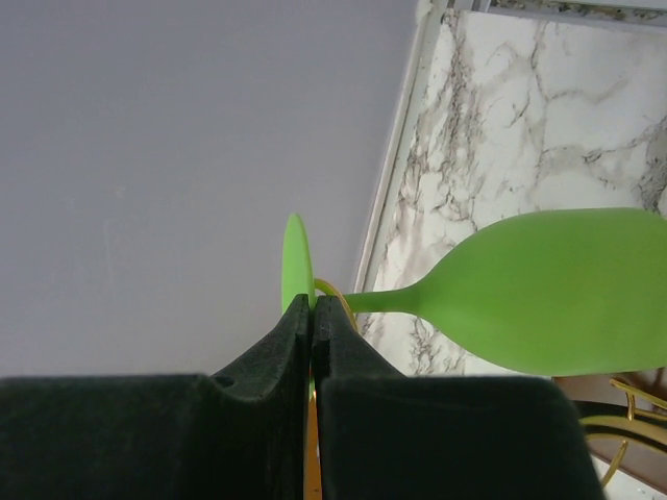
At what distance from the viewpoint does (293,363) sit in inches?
3.44

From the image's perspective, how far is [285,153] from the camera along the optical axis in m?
0.40

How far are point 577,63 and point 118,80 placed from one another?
13.33 inches

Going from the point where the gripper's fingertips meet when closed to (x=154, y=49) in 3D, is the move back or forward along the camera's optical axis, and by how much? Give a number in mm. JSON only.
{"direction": "forward", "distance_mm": 146}

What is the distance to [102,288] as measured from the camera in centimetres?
36.0

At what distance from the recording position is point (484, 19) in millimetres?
355

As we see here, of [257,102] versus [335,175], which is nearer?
[257,102]

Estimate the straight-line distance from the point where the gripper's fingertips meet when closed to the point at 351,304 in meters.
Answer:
0.02

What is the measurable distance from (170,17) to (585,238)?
0.30 meters

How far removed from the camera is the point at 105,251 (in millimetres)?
346

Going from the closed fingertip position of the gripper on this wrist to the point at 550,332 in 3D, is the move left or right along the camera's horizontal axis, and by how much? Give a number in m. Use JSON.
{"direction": "right", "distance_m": 0.090}

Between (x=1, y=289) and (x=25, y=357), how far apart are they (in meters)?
0.07

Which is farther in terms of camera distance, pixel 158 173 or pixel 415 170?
pixel 415 170

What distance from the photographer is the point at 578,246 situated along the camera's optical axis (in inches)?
6.37

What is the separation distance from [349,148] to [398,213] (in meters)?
0.09

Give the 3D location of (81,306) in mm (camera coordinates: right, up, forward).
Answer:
(-223, -48, 357)

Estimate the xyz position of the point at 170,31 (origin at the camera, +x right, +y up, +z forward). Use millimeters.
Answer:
(-120, 160, 296)

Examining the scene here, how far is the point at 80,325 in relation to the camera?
0.36m

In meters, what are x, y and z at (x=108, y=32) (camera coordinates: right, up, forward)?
(-0.153, 0.148, 0.274)

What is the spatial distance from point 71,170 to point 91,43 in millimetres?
91

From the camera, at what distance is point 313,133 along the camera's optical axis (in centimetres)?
41.1

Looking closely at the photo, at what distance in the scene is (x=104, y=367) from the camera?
0.40 meters

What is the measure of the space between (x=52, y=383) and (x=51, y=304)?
376mm

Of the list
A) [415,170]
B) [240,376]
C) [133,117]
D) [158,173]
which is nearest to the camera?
[240,376]

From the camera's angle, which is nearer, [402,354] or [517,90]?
[517,90]

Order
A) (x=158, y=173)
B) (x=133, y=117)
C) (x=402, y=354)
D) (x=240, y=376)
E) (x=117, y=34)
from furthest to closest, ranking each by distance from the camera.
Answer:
(x=402, y=354)
(x=158, y=173)
(x=133, y=117)
(x=117, y=34)
(x=240, y=376)

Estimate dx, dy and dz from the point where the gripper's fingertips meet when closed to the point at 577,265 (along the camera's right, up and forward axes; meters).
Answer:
(0.101, 0.013, 0.009)
